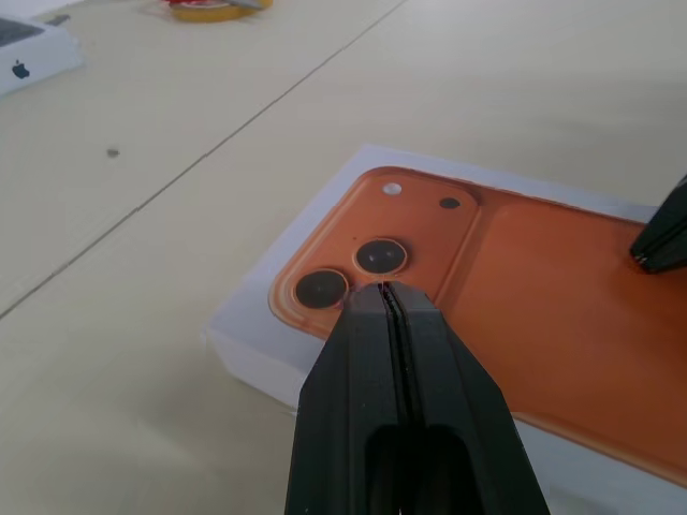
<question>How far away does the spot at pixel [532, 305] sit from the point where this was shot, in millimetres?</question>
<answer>Depth: 114 millimetres.</answer>
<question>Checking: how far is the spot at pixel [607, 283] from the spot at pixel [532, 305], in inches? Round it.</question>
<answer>1 inch</answer>
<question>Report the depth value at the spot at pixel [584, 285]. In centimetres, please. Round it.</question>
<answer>Its depth is about 12 centimetres.</answer>
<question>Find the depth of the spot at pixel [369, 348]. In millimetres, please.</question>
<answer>71 millimetres, roughly.</answer>
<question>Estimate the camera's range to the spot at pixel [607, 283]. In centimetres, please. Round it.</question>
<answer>12 centimetres, roughly.</answer>
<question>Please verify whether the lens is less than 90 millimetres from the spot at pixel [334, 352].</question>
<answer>yes</answer>
